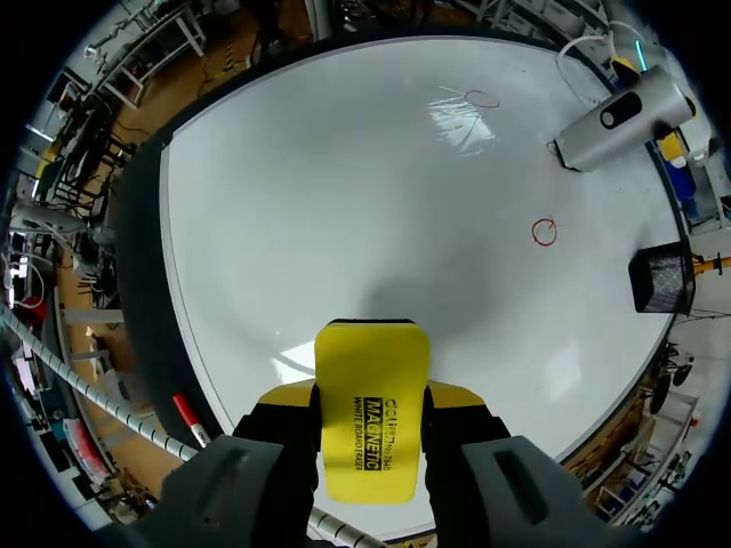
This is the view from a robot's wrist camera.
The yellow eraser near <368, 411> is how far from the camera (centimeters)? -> 9.0 centimetres from the camera.
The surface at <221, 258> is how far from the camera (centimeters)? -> 18.4 centimetres from the camera.
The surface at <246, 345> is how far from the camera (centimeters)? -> 17.7 centimetres from the camera.
